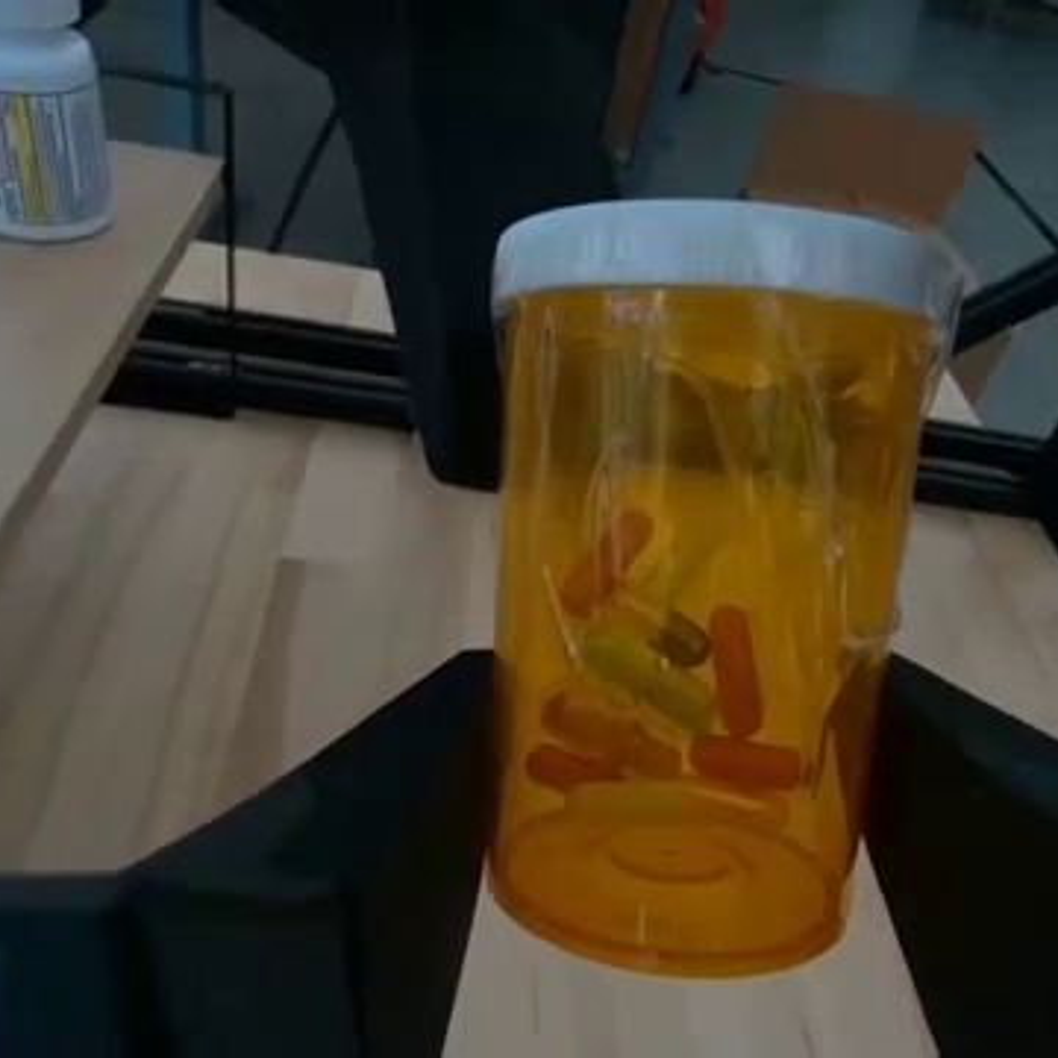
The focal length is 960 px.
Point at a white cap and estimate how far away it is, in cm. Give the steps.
Pixel: (650, 239)
Opposite edges: (498, 249), (950, 261)
Apparent span = sqrt((950 - 498)**2 + (261 - 249)**2) = 452 px
True span ~ 4.2 cm
Distance = focal length * true span / apparent span = 960 * 4.2 / 452 = 8.9 cm
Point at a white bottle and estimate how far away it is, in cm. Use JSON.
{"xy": [16, 60], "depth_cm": 32.1}
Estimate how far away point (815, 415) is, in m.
0.083
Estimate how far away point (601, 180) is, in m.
0.128
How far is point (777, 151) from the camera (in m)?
2.470
